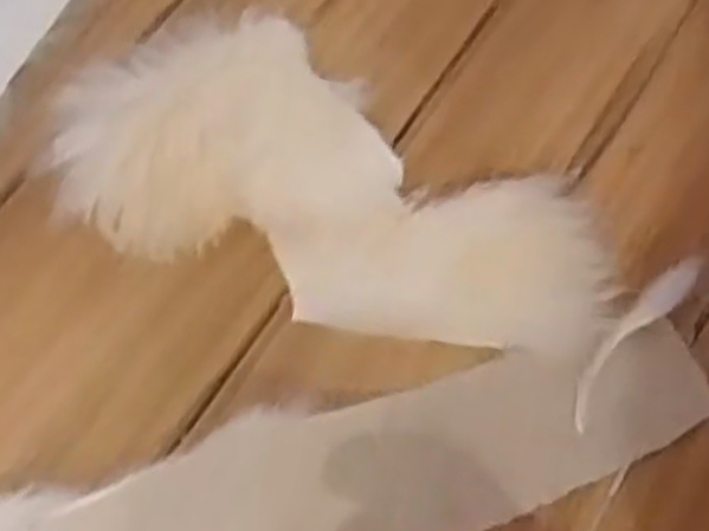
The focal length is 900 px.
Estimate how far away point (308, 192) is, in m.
0.47
